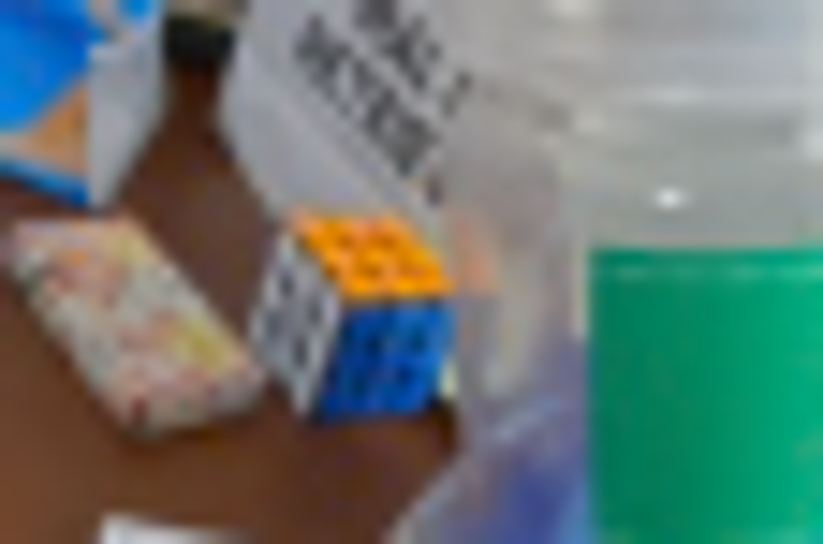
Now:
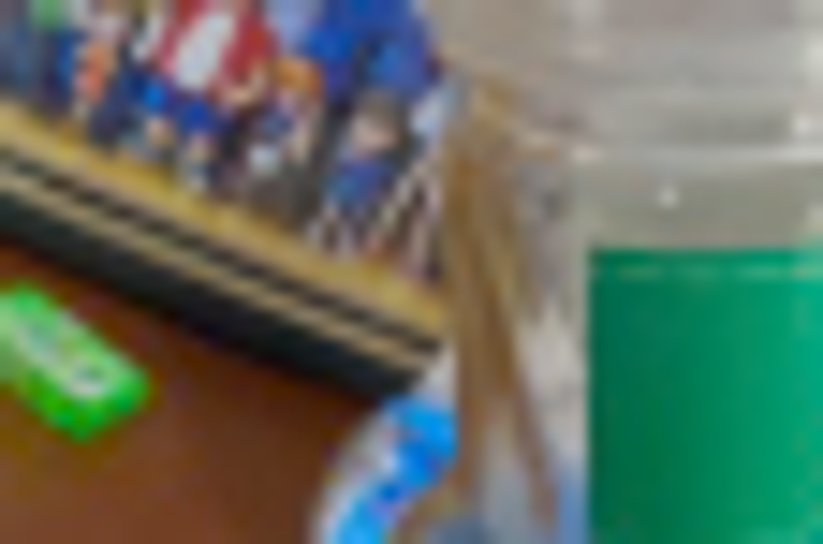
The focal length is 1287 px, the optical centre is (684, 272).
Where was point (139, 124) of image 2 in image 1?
out of view
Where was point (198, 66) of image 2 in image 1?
out of view
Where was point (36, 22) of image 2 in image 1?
out of view
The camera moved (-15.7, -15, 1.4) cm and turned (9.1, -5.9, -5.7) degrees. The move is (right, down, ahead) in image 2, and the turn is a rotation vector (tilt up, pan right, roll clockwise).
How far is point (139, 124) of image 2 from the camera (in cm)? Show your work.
Match in image 1: out of view, so can't triangulate
Estimated depth ≈ 58.2 cm
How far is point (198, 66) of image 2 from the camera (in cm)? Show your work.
Match in image 1: out of view, so can't triangulate
Estimated depth ≈ 58.1 cm
